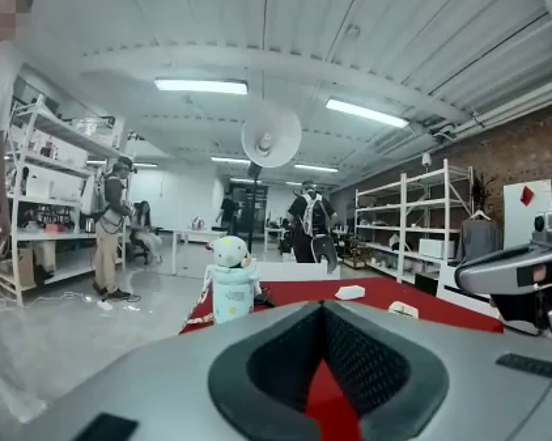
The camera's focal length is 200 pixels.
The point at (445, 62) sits 1.25 m from the camera.
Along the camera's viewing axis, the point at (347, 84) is 1.92 m out.
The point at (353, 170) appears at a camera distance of 5.26 m.
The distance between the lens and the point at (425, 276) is 1.84 m.
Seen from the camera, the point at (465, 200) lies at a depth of 2.12 m.
